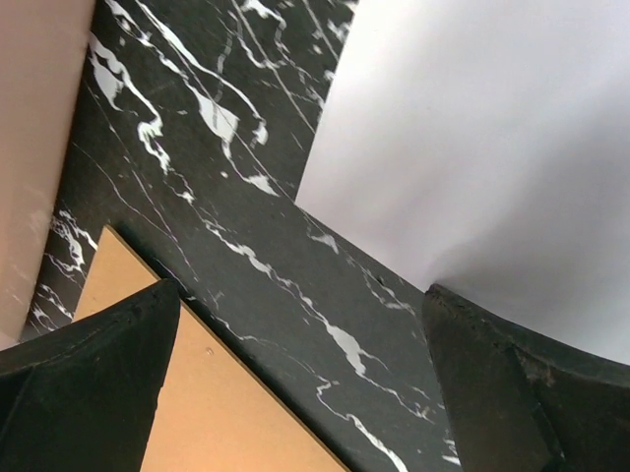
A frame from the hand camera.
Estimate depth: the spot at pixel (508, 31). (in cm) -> It's roughly 10.3 cm from the lens.
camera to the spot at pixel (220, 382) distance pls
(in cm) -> Somewhere near 25.3 cm.
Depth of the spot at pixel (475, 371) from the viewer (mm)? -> I'd say 105 mm.
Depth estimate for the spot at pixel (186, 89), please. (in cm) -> Close to 16.2 cm.
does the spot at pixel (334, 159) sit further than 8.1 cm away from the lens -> Yes
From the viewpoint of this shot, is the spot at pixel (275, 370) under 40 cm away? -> Yes
